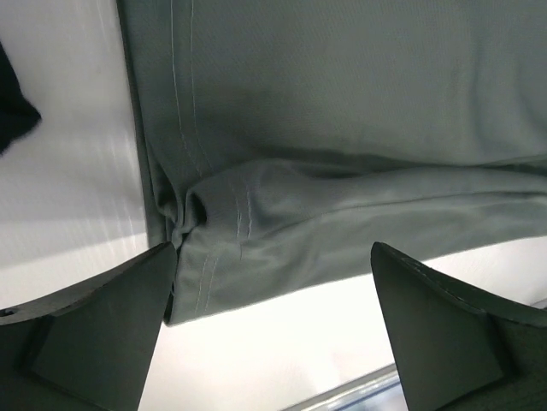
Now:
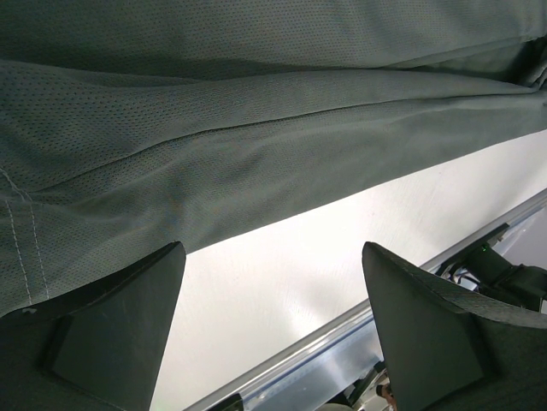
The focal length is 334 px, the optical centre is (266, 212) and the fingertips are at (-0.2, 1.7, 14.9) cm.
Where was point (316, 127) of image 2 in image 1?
[419, 207]
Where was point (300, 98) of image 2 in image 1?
[417, 188]
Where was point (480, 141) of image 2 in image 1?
[544, 227]
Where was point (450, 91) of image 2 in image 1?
[530, 187]
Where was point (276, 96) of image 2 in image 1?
[403, 186]
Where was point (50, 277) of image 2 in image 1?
[211, 295]
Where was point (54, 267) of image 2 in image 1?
[215, 288]
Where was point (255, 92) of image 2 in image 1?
[392, 183]
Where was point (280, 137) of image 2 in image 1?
[391, 212]
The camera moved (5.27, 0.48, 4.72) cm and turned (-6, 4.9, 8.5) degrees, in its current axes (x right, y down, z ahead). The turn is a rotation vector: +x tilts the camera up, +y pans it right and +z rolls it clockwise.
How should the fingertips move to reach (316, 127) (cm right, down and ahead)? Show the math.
Same point in image 1: (419, 207)
Lens distortion: small
Corrected for the turn = (419, 207) rotated by (6, -4.9, -8.5) degrees = (382, 153)
Disparity in x = 382 - 316 = 66 px
Pixels from centre = 382 - 266 = 116 px
Depth = (focal length · move right - pixels from centre · move ahead) / disparity = (334 · 5.27 - 116 · 4.72) / 66 = (1760.18 - 547.52) / 66 = 1212.66 / 66 = 18.4 cm
Right of the camera = (x - centre x) · depth / focal length = (316 - 266) · 18.4 / 334 = 2.8 cm
Down from the camera = (y - centre y) · depth / focal length = (127 - 212) · 18.4 / 334 = -4.7 cm
From the fingertips = (right, down, depth) - fingertips = (2.8, -4.7, 18.4) - (-0.2, 1.7, 14.9) = (3.0, -6.4, 3.5) cm
Is that point where the fingertips would close? no
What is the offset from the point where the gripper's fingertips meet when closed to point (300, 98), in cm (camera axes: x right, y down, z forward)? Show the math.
Same point in image 1: (417, 188)
Lens distortion: small
Corrected for the turn = (417, 188) rotated by (6, -4.9, -8.5) degrees = (378, 134)
Disparity in x = 378 - 300 = 78 px
Pixels from centre = 378 - 266 = 112 px
Depth = (focal length · move right - pixels from centre · move ahead) / disparity = (334 · 5.27 - 112 · 4.72) / 78 = (1760.18 - 528.64) / 78 = 1231.54 / 78 = 15.8 cm
Right of the camera = (x - centre x) · depth / focal length = (300 - 266) · 15.8 / 334 = 1.6 cm
Down from the camera = (y - centre y) · depth / focal length = (98 - 212) · 15.8 / 334 = -5.4 cm
From the fingertips = (right, down, depth) - fingertips = (1.6, -5.4, 15.8) - (-0.2, 1.7, 14.9) = (1.8, -7.1, 0.9) cm
Is that point where the fingertips would close? no
